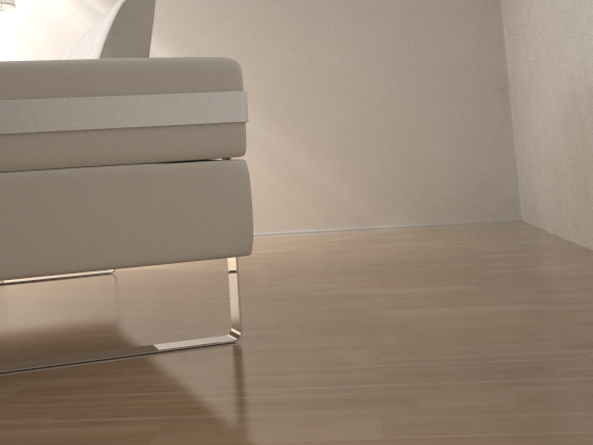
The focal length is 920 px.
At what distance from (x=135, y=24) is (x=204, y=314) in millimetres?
786

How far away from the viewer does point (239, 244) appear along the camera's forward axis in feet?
5.93

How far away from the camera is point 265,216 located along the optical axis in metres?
4.50

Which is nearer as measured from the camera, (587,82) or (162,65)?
(162,65)

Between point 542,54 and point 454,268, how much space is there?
44.7 inches

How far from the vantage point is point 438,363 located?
1681mm

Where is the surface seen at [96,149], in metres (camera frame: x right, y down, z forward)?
(-0.37, -0.13, 1.70)

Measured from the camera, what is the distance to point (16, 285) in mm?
3108

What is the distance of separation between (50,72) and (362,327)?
858 mm

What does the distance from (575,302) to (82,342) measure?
1109 millimetres

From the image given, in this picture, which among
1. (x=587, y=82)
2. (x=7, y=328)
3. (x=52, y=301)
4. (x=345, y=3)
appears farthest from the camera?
(x=345, y=3)

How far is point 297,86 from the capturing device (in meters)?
4.44

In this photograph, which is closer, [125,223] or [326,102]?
[125,223]

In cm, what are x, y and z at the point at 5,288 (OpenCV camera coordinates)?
(-95, 21, 304)

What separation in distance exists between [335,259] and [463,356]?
1.61 m

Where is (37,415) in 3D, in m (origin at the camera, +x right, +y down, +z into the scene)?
(-0.40, 0.29, 1.48)

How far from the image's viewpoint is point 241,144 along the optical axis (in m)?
1.80

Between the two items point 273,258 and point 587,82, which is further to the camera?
point 273,258

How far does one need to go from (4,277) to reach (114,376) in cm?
27

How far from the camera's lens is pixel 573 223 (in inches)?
133

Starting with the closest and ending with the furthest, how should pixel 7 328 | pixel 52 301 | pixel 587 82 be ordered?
pixel 7 328 → pixel 52 301 → pixel 587 82

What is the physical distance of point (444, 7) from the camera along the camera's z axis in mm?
4372

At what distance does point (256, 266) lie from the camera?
3.24 m
